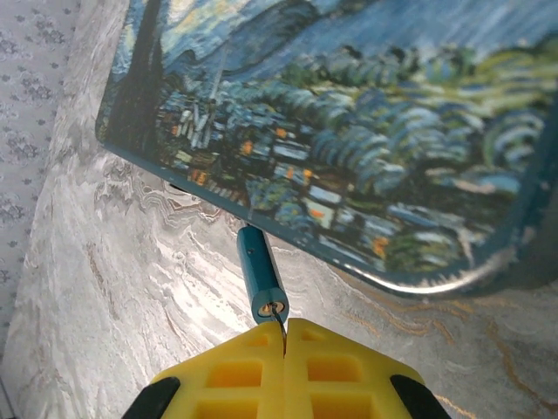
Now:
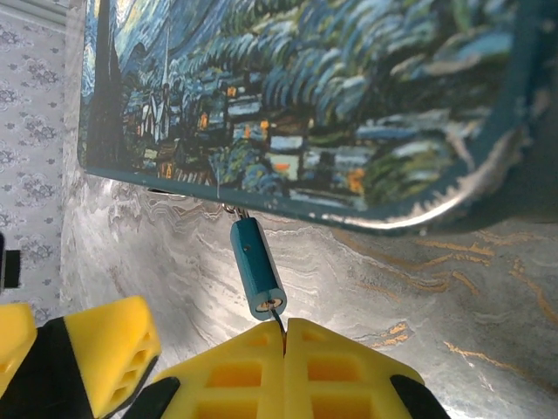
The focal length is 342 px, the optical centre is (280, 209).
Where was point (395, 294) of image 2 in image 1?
[376, 329]
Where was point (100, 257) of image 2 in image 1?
[78, 230]
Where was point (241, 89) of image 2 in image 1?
[291, 135]
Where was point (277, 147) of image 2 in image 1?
[316, 195]
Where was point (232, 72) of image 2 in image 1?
[285, 117]
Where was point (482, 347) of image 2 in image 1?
[448, 393]
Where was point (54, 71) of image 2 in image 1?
[62, 32]
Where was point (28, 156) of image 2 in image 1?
[18, 112]
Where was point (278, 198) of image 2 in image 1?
[308, 238]
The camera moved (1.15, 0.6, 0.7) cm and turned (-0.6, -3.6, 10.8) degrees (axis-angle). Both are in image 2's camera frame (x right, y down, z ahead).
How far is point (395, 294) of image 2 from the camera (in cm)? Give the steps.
In image 1: (376, 329)
Lens distortion: small
Corrected for the turn = (376, 329) rotated by (0.6, 3.6, -10.8) degrees = (420, 305)
Shift in x = 420 − 395 = 25 px
Pixels from centre = 420 − 280 = 140 px
Depth = (focal length × move right − pixels from centre × move ahead) ÷ shift = (342 × 1.15 − 140 × 0.7) ÷ 25 = (393.3 − 98) ÷ 25 = 295.3 ÷ 25 = 11.8 cm
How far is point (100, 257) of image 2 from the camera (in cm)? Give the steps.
In image 1: (78, 230)
Lens distortion: small
Corrected for the turn = (78, 230) rotated by (0.6, 3.6, -10.8) degrees = (113, 260)
Shift in x = 113 − 100 = 13 px
Pixels from centre = 113 − 280 = -167 px
Depth = (focal length × move right − pixels from centre × move ahead) ÷ shift = (342 × 1.15 − (-167) × 0.7) ÷ 13 = (393.3 − (-116.9)) ÷ 13 = 510.2 ÷ 13 = 39.2 cm
